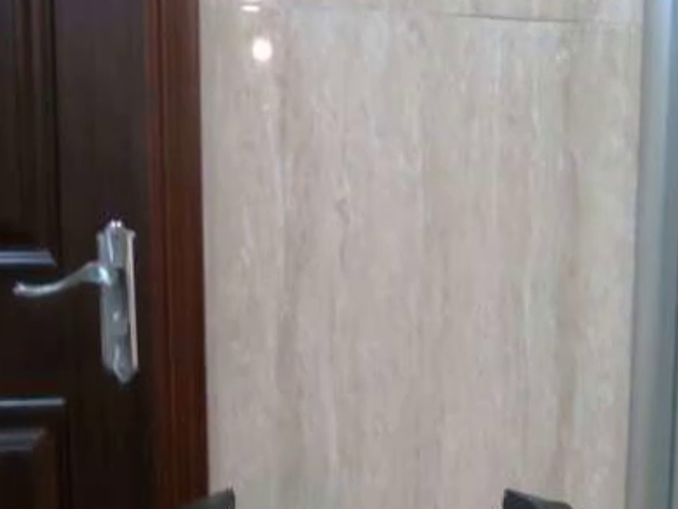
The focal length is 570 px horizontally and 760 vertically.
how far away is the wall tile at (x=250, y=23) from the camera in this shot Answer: 618 millimetres.
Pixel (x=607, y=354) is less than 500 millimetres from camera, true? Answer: no
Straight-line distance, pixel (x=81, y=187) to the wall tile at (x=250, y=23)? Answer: roughly 262 millimetres
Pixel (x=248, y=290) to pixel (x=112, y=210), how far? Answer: Roughly 208 millimetres.
